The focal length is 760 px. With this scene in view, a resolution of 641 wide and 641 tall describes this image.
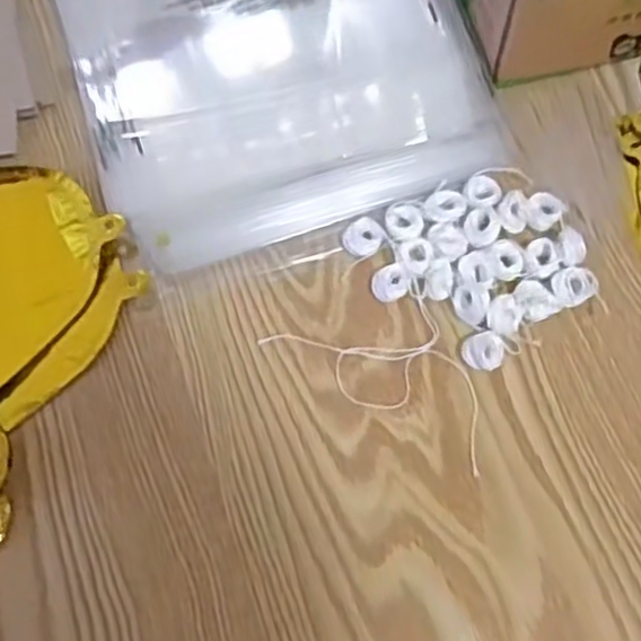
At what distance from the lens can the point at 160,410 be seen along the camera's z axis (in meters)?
0.377

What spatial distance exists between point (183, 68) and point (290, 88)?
0.062 m

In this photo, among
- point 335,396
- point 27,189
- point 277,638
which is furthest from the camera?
point 27,189

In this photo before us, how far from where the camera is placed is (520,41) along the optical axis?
408 millimetres

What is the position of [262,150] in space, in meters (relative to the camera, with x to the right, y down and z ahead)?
(-0.032, -0.094, 0.425)

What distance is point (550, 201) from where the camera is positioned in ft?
1.347

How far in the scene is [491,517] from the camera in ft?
1.164

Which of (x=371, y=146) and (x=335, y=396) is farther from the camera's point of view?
(x=371, y=146)

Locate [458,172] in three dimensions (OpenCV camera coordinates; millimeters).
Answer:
(76, -81, 419)

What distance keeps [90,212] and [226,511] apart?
0.575 ft

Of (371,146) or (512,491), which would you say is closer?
(512,491)

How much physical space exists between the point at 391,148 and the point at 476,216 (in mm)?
64

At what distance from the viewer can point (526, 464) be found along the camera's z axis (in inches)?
14.33

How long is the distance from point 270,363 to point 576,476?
0.525 feet

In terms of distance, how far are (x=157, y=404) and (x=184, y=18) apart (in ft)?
0.760

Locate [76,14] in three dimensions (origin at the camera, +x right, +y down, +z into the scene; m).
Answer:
(-0.145, -0.182, 0.461)

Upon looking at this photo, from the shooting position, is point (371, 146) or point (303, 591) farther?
point (371, 146)

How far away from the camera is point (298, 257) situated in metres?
0.408

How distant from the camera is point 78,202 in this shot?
414mm

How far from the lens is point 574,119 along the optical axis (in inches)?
17.43

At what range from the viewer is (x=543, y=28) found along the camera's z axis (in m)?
0.398

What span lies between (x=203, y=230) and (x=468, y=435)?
17.5 cm

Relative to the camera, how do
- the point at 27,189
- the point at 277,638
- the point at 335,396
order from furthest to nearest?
the point at 27,189 → the point at 335,396 → the point at 277,638
